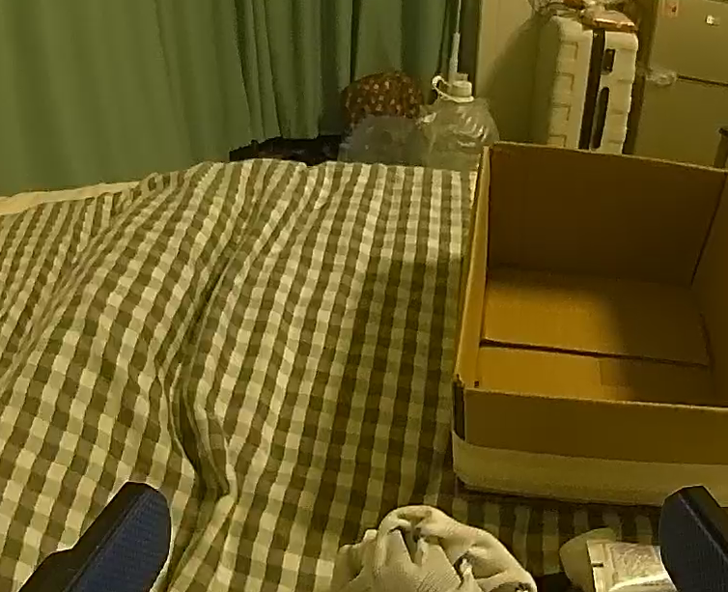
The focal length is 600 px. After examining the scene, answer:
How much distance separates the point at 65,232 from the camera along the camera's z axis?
1.685 feet

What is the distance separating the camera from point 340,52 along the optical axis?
2.23 metres

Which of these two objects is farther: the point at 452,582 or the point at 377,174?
the point at 377,174

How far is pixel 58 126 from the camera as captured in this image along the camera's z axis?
1.08m

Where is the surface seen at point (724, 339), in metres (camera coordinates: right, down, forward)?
(0.245, 0.028, 0.351)

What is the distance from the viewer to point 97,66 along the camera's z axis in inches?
46.57

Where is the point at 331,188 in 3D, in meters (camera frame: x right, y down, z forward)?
(-0.031, -0.101, 0.558)

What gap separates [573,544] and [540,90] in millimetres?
1968

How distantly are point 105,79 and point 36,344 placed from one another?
1.13 metres

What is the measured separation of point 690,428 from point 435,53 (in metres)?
2.22

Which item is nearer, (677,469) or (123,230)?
(677,469)

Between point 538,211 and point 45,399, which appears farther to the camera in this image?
point 538,211

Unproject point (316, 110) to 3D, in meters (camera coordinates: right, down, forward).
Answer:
(-0.205, -0.765, 2.374)

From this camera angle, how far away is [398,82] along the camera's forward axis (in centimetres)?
217.3

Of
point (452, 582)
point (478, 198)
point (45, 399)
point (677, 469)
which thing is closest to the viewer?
point (452, 582)

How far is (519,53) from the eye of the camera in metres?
2.08

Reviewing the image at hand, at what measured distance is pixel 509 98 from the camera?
86.09 inches

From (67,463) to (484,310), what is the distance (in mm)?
301

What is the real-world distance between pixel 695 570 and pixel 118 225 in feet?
1.44

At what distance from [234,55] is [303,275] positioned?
194.1 cm

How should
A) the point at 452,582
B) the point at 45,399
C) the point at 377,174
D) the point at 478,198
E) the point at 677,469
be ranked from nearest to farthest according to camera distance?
the point at 452,582 < the point at 677,469 < the point at 45,399 < the point at 478,198 < the point at 377,174

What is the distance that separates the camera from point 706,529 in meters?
0.08

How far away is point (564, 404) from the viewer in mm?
247
